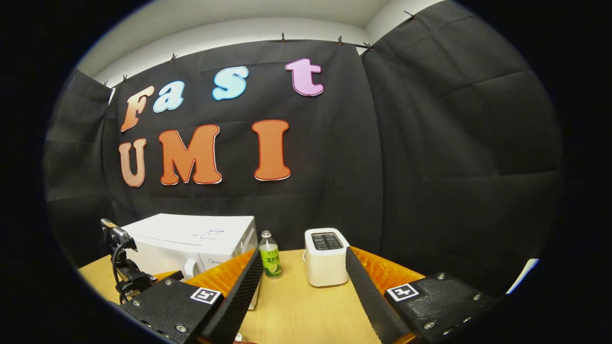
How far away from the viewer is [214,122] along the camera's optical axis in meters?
0.742

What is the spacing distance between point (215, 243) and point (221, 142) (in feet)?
1.879

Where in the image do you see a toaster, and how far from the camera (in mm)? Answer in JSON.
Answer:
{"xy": [325, 256], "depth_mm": 419}

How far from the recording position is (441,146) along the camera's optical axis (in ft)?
1.827

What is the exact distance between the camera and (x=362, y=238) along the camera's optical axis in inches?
33.18

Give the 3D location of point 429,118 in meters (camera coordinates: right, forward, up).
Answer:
(0.540, 0.597, 0.262)

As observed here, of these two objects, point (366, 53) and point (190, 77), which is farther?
point (366, 53)

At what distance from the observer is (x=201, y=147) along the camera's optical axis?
2.401 feet

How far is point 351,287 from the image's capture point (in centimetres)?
42.2

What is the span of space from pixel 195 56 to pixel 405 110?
1.255 metres

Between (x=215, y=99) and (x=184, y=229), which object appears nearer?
(x=184, y=229)

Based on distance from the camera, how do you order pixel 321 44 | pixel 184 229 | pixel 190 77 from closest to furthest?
pixel 184 229 < pixel 190 77 < pixel 321 44

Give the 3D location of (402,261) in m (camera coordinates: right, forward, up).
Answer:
(0.482, 0.677, -0.501)

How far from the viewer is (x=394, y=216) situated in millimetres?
778

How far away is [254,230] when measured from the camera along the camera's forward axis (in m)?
0.541

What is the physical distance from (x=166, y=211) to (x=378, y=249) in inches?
47.29

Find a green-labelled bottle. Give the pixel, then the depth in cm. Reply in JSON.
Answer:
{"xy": [270, 254], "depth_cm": 50.5}

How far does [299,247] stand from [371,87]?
111.2 cm

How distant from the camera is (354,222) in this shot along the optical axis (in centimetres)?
83.9
